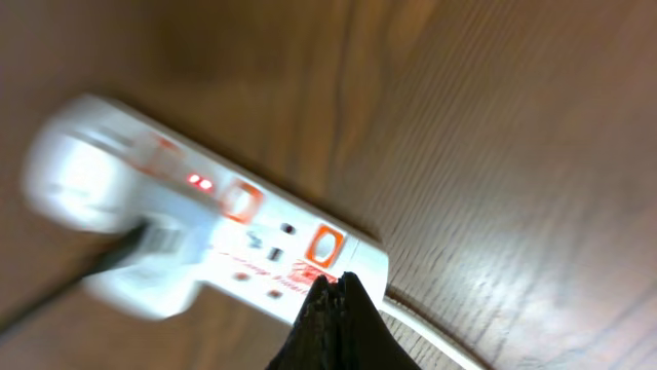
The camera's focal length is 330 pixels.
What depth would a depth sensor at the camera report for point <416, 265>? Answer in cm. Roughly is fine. 22
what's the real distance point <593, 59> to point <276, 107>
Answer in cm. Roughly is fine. 19
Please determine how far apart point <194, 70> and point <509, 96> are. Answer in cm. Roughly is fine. 19
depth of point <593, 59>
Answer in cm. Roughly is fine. 19
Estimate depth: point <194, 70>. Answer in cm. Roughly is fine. 20
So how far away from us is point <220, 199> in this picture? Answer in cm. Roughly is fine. 19
